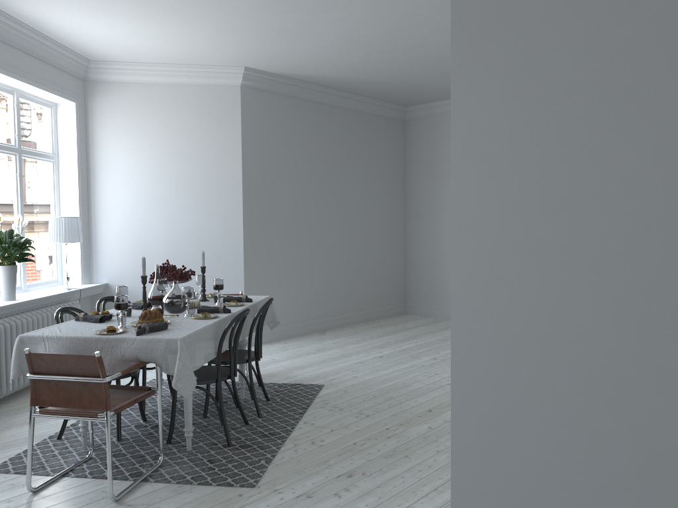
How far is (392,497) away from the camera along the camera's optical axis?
3.20 metres

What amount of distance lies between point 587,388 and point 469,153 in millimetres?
649

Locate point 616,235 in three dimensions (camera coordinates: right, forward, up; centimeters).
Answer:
(62, 131, 4)

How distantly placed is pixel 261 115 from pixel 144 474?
4.86 metres

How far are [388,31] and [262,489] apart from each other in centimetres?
430

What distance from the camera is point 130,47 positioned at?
6107 millimetres

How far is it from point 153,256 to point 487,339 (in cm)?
598

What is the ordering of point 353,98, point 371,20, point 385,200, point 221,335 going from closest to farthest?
point 221,335 < point 371,20 < point 353,98 < point 385,200

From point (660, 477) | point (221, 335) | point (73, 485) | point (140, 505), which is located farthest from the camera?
point (221, 335)

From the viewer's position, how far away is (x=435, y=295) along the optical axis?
9.31 metres

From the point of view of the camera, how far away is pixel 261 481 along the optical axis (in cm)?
341

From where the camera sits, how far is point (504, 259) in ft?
4.89

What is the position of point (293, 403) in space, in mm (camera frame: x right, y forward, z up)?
(-377, 4880, -1246)

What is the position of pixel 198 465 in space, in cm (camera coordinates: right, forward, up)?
(-87, 365, -132)

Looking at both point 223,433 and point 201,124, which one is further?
point 201,124

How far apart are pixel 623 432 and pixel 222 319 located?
3124mm

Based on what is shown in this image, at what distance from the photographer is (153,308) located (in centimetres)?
405

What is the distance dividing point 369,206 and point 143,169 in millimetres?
3445

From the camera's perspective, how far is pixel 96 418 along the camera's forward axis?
125 inches

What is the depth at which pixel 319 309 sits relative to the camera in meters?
8.15

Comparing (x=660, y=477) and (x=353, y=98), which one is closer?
(x=660, y=477)

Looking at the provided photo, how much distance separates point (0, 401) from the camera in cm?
505

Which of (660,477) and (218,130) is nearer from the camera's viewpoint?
(660,477)
